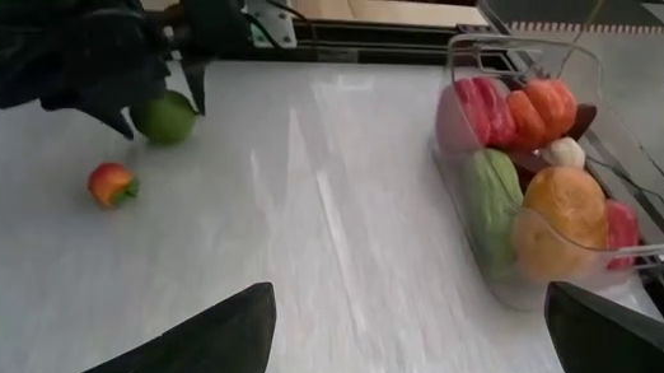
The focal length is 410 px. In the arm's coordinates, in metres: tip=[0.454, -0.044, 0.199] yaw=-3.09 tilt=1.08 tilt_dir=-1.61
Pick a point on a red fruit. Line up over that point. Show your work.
Red fruit: at (111, 182)
Spot straight below the gripper: below the picture
Offset right in the picture ≈ -0.195 m
Offset up in the picture ≈ 0.183 m
Picture right, in the arm's axes = (cos(yaw), sin(yaw)) = (cos(-3.09), sin(-3.09)) = (-0.999, -0.052)
Picture up, in the arm's axes = (-sin(yaw), cos(yaw)) = (0.052, -0.999)
Move = offset right * picture right + offset up * picture up = -0.195 * (-0.999, -0.052) + 0.183 * (0.052, -0.999) = (0.204, -0.173) m
Target = tip + move = (0.454, -0.044) + (0.204, -0.173) = (0.658, -0.217) m
Distance to move = sqrt(0.204^2 + (-0.173)^2) = 0.267 m
Lined up before moving (within 0.02 m)? 0.267 >= 0.02, so no
